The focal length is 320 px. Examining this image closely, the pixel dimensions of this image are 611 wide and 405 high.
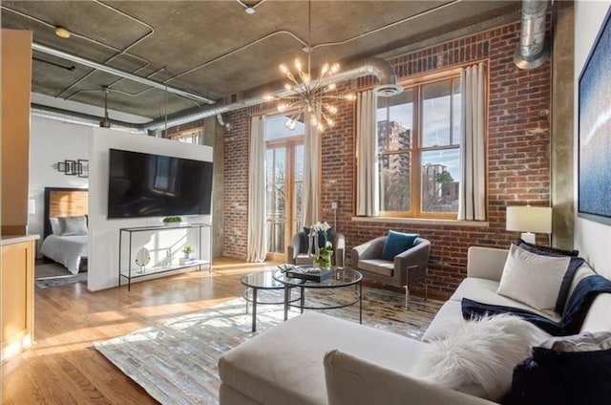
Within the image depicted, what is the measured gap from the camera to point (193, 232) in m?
5.76

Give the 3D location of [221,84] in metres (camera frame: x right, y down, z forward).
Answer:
(-1.53, -2.14, 5.80)

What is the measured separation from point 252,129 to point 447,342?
590 centimetres

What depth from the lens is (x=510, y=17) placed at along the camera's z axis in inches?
141

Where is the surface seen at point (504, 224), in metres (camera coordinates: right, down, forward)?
(2.34, 0.26, 3.76)

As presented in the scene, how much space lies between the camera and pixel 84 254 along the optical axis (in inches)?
209

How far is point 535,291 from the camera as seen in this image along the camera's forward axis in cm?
232

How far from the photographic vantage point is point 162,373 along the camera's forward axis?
2.32 meters

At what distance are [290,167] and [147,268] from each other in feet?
9.91

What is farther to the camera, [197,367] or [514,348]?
[197,367]

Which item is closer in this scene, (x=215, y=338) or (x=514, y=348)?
(x=514, y=348)

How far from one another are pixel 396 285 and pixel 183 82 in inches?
193

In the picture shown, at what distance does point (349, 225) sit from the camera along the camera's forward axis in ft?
16.4

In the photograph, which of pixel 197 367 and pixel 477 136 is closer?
pixel 197 367

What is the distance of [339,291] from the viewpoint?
436cm

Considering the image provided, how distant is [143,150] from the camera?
501 cm

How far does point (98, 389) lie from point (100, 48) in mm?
4282

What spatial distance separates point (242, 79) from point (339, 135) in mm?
1999

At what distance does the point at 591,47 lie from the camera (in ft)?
7.74

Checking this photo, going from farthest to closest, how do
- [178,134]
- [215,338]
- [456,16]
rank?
[178,134] → [456,16] → [215,338]

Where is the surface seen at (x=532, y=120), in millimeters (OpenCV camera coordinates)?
(2537, -913, 3576)

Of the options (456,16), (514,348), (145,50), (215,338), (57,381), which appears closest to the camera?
(514,348)

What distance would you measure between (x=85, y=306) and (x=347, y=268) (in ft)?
10.2
